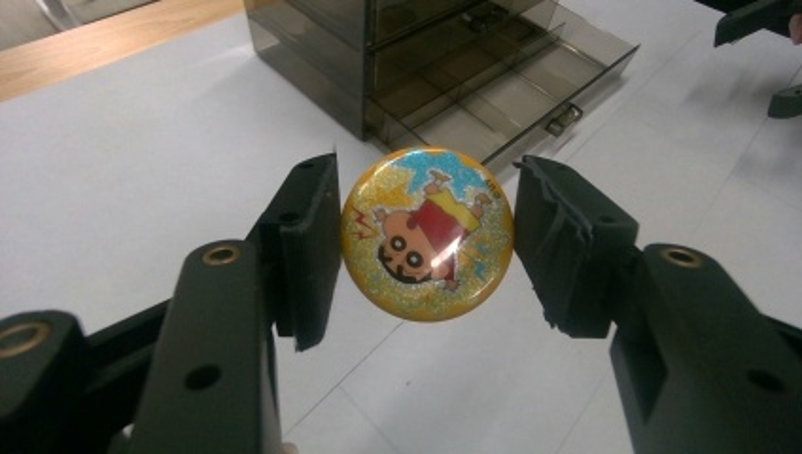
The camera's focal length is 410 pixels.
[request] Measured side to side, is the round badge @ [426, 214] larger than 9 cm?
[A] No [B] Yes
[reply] [A]
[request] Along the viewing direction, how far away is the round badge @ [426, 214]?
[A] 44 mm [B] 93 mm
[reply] [B]
